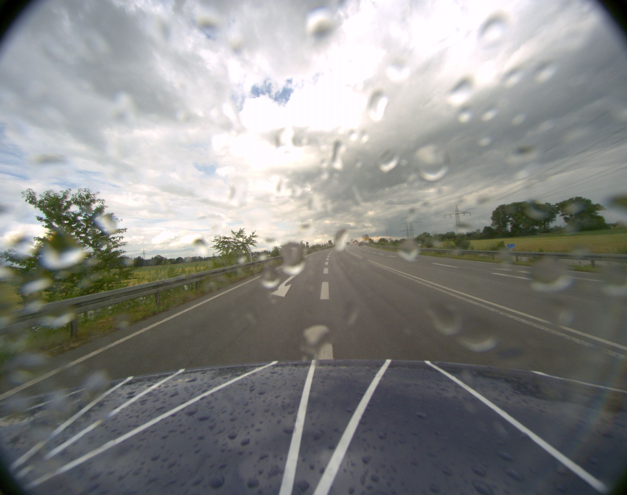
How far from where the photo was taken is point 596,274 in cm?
945

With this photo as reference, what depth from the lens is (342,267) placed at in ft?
51.6

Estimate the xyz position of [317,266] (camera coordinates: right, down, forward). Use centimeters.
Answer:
(22, 133, 1730)

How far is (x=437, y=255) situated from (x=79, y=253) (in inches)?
1078

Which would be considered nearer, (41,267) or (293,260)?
(41,267)

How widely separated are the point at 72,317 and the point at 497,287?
37.2 feet

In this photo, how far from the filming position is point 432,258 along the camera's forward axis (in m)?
21.8

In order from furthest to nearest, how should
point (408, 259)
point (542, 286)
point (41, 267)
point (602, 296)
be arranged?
point (408, 259) > point (41, 267) > point (542, 286) > point (602, 296)

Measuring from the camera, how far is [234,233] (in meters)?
30.2

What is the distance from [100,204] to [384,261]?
64.4 feet

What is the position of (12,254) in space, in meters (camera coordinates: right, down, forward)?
(-13.38, 0.22, 9.74)

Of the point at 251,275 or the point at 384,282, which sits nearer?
the point at 384,282

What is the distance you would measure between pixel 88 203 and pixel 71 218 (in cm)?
182

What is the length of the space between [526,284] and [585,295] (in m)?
1.92

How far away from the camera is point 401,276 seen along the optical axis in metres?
11.0

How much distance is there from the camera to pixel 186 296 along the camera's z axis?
8.01 meters

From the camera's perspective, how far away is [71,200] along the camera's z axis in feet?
33.4

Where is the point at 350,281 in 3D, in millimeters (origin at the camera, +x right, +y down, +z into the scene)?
(1627, 1428, 9912)

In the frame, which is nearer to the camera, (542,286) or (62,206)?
(542,286)

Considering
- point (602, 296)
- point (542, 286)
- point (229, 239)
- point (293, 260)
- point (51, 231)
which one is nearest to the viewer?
point (602, 296)

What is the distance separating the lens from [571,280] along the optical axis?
841 cm

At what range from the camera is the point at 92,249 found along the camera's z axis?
33.5ft

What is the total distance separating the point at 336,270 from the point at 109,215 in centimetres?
1320
